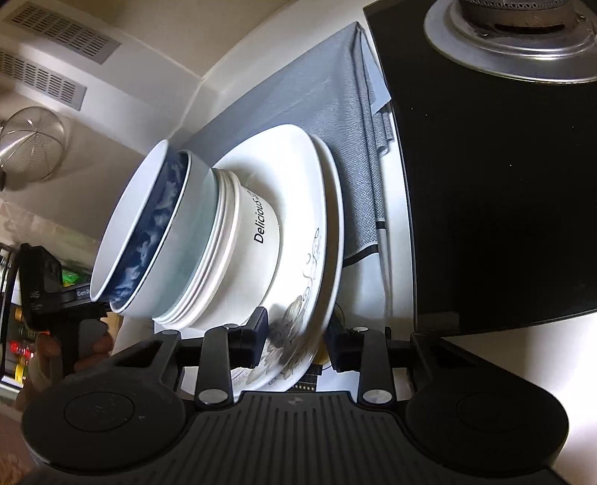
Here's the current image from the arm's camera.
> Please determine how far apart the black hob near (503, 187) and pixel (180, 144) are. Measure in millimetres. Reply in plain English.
Just about 525 millimeters.
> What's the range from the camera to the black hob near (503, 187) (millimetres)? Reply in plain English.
The black hob near (503, 187) sits about 110 millimeters away.
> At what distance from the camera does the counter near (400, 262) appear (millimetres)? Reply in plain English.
It's 141 millimeters away.
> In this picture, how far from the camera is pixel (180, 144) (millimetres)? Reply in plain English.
It's about 482 millimeters away.
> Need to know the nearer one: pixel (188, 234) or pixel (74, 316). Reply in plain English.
Pixel (188, 234) is in front.
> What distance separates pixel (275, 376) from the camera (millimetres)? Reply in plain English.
118 millimeters.
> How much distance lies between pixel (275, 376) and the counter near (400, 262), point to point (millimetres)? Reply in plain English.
That's roughly 86 millimeters.
